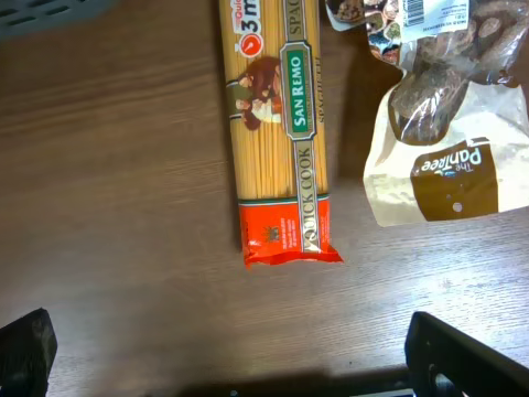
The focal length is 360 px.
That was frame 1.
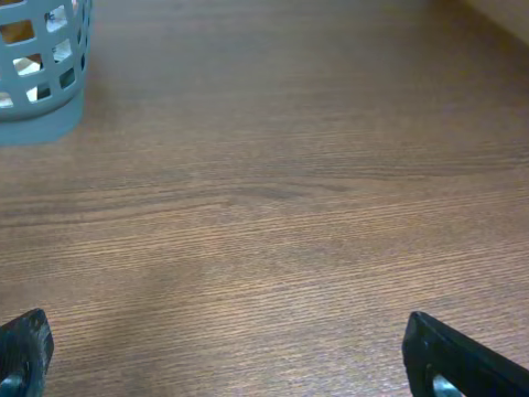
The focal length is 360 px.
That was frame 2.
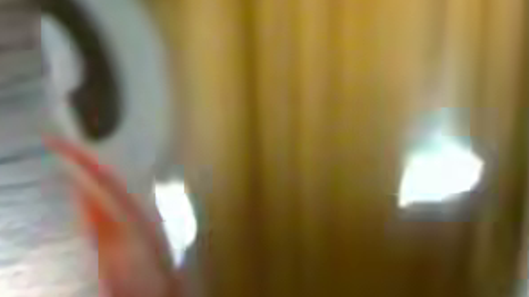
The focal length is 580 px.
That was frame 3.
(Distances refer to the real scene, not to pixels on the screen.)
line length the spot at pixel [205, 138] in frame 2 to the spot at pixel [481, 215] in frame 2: 23.7 cm
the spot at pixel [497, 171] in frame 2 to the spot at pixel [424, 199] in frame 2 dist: 9.1 cm
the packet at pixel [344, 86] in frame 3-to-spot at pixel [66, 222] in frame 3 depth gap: 3.3 cm
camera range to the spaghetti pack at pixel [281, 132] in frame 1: 30.7 cm
